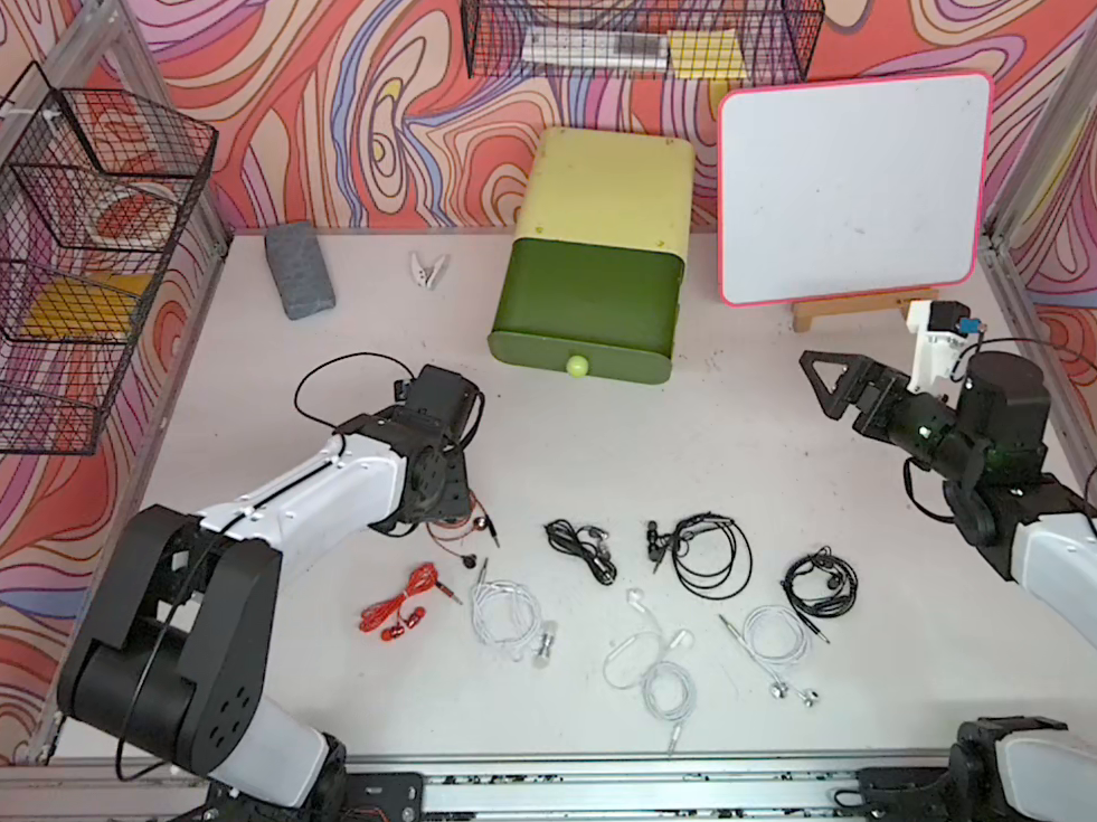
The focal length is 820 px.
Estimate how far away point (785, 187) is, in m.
1.020
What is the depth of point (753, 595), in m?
0.888
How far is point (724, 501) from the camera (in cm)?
95.2
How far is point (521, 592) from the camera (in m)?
0.880
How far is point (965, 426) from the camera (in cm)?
68.3
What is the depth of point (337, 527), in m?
0.570
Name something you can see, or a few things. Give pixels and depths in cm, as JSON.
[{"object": "green top drawer", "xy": [593, 309], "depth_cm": 94.0}, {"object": "pink framed whiteboard", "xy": [843, 188], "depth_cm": 102.7}, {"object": "yellow pink drawer cabinet", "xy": [592, 186], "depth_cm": 97.3}, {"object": "grey felt eraser block", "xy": [294, 252], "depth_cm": 116.6}, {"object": "white plastic clip", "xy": [421, 277], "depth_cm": 114.2}, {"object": "wooden whiteboard easel", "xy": [802, 313], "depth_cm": 107.6}]
